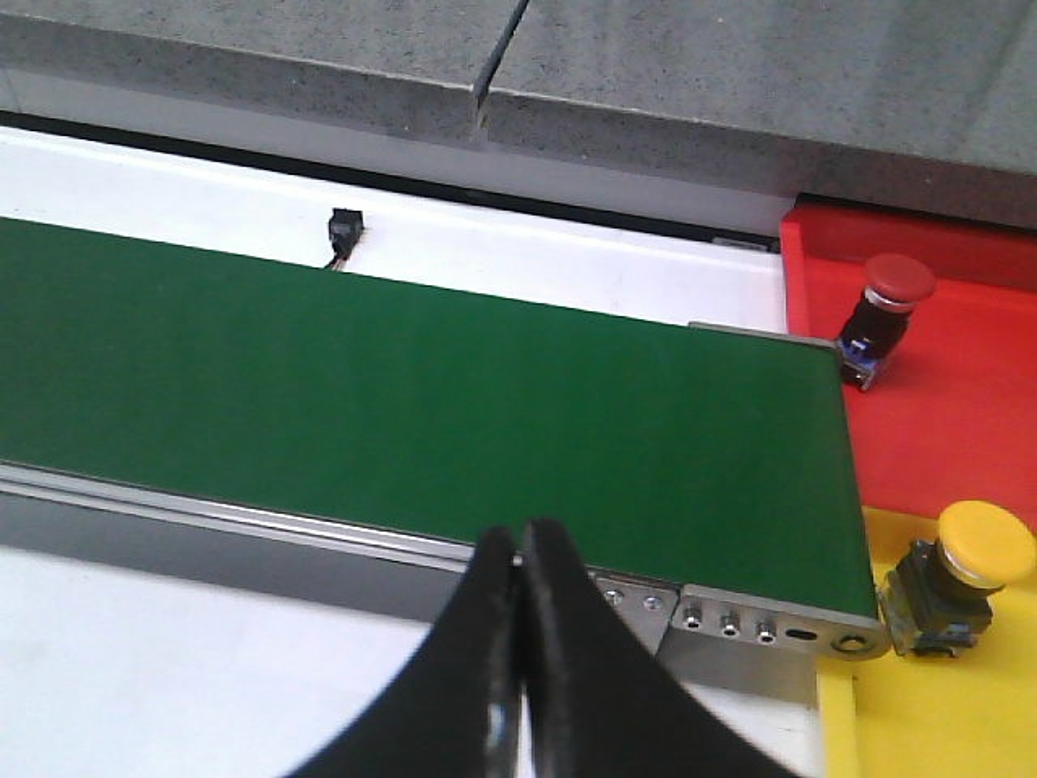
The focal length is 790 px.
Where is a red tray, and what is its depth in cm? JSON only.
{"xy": [945, 425], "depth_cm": 46.8}
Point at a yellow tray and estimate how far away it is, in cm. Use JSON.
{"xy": [909, 717], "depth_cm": 34.7}
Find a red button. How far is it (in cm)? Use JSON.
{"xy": [898, 276], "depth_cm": 43.7}
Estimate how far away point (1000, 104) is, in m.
0.548
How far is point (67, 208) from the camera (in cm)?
55.3
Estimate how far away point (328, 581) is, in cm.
35.1
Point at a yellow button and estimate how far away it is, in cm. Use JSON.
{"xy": [989, 543], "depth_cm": 32.1}
